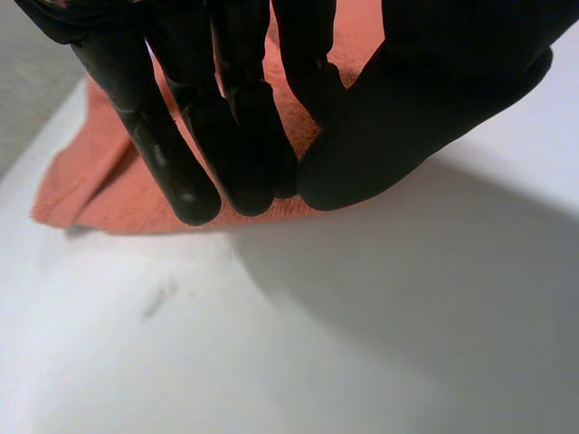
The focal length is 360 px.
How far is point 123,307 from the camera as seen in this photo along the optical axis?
0.209m

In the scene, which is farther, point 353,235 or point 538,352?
point 353,235

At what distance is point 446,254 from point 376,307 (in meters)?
0.032

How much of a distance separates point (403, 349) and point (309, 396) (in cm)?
3.8

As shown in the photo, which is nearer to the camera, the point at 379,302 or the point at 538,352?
the point at 538,352

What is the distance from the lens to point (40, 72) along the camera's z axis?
22.44 inches

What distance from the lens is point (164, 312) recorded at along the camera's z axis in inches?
7.38

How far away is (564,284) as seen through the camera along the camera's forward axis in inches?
4.33

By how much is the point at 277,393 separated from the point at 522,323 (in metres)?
0.088

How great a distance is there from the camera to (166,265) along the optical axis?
0.205 meters

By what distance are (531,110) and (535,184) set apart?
3.7 cm

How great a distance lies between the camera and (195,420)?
0.147 m

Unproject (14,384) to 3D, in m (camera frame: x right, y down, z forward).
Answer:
(-0.189, 0.113, 0.242)

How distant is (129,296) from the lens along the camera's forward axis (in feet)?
0.692

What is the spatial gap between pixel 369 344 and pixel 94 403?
0.153 meters

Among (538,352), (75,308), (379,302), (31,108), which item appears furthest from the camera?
(31,108)

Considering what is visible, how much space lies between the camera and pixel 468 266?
0.407ft

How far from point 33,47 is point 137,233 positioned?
517 millimetres

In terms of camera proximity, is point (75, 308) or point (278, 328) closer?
point (278, 328)

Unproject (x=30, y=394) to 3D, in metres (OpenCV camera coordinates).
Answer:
(-0.165, 0.111, 0.224)

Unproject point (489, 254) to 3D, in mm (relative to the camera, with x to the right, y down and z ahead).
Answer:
(69, 12, 123)

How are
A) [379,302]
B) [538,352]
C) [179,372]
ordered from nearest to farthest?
[538,352]
[379,302]
[179,372]

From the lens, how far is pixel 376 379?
0.396 feet
